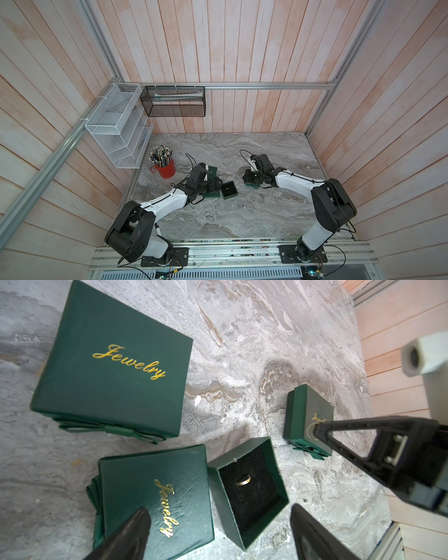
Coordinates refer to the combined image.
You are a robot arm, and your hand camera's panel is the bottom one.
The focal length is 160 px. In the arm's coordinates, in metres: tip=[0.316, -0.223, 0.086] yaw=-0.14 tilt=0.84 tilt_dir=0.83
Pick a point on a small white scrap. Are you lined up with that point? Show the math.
Small white scrap: at (197, 400)
Going straight down, the gripper lands at: (189, 495)
Error right in the picture ~ 0.014 m
Error up in the picture ~ 0.088 m
Picture right, in the arm's axes = (cos(yaw), sin(yaw)) = (cos(-0.14), sin(-0.14)) = (0.990, -0.140)
Picture up, in the arm's axes = (-sin(yaw), cos(yaw)) = (0.140, 0.990)
Move = error right * picture right + error up * picture up = 0.014 * (0.990, -0.140) + 0.088 * (0.140, 0.990) = (0.026, 0.085) m
Target = tip + move = (0.316, -0.223) + (0.026, 0.085) = (0.342, -0.138) m
Distance to move = sqrt(0.026**2 + 0.085**2) = 0.089 m
Lined up (within 0.02 m)? 0.089 >= 0.02, so no
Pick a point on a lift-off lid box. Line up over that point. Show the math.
Lift-off lid box: at (275, 464)
Going straight down, the gripper lands at: (189, 495)
Error right in the picture ~ 0.104 m
Error up in the picture ~ 0.022 m
Picture right, in the arm's axes = (cos(yaw), sin(yaw)) = (cos(-0.14), sin(-0.14)) = (0.990, -0.140)
Picture up, in the arm's axes = (-sin(yaw), cos(yaw)) = (0.140, 0.990)
Move = error right * picture right + error up * picture up = 0.104 * (0.990, -0.140) + 0.022 * (0.140, 0.990) = (0.106, 0.007) m
Target = tip + move = (0.316, -0.223) + (0.106, 0.007) = (0.422, -0.216) m
Distance to move = sqrt(0.106**2 + 0.007**2) = 0.106 m
Lined up to begin with (within 0.02 m)? 0.106 >= 0.02, so no
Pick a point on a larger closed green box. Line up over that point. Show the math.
Larger closed green box: at (113, 376)
Going straight down, the gripper lands at: (189, 495)
Error right in the picture ~ -0.063 m
Error up in the picture ~ 0.079 m
Picture right, in the arm's axes = (cos(yaw), sin(yaw)) = (cos(-0.14), sin(-0.14)) = (0.990, -0.140)
Picture up, in the arm's axes = (-sin(yaw), cos(yaw)) = (0.140, 0.990)
Move = error right * picture right + error up * picture up = -0.063 * (0.990, -0.140) + 0.079 * (0.140, 0.990) = (-0.051, 0.087) m
Target = tip + move = (0.316, -0.223) + (-0.051, 0.087) = (0.265, -0.136) m
Distance to move = sqrt((-0.051)**2 + 0.087**2) = 0.101 m
Lined up to begin with (within 0.02 m)? 0.101 >= 0.02, so no
